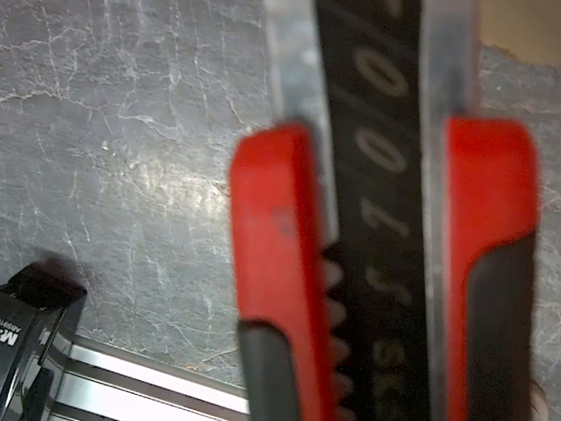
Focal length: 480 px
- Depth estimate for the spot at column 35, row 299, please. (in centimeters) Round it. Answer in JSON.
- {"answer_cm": 25}
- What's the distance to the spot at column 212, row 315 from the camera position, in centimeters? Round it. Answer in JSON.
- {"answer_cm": 26}
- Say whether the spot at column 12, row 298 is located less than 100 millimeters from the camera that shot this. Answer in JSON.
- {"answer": false}
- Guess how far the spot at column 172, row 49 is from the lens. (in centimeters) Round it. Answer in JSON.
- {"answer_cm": 22}
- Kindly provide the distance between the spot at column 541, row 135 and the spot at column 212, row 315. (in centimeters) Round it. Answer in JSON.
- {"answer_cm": 18}
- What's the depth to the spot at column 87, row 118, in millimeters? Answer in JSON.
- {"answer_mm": 240}
